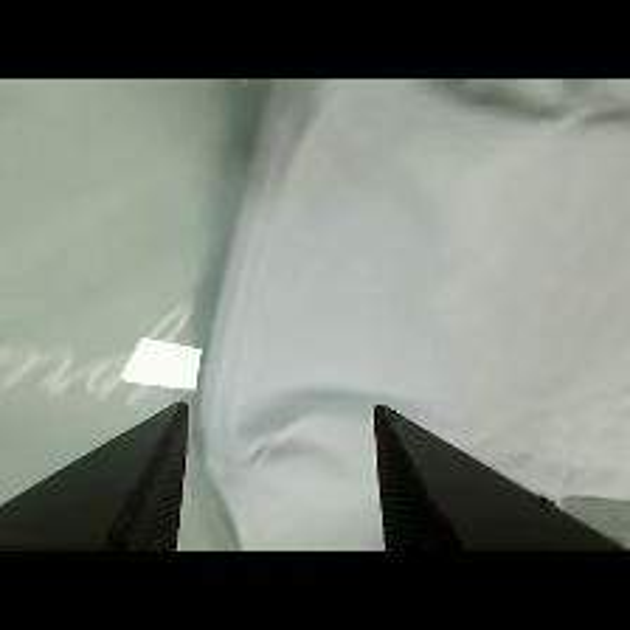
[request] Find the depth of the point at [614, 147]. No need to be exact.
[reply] Somewhere near 29 centimeters.
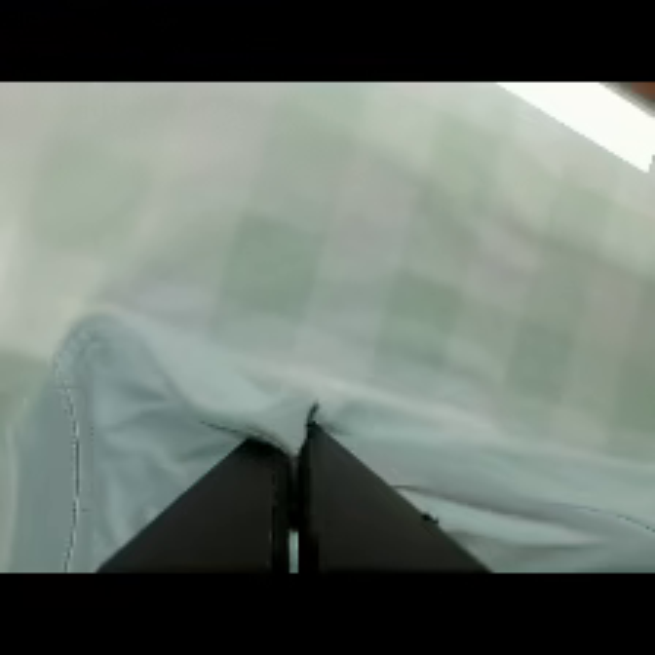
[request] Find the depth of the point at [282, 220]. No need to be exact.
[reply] Somewhere near 29 centimeters.
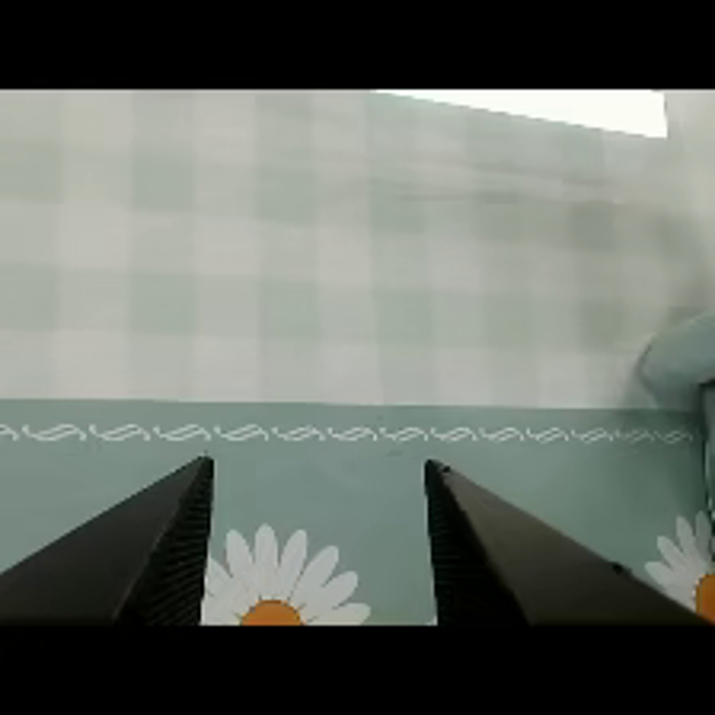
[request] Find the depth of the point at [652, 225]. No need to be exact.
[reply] Somewhere near 58 centimeters.
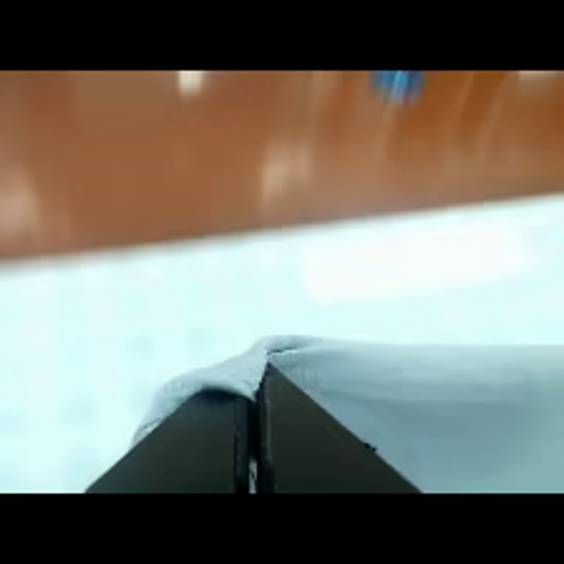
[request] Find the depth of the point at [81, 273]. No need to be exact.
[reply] Somewhere near 79 centimeters.
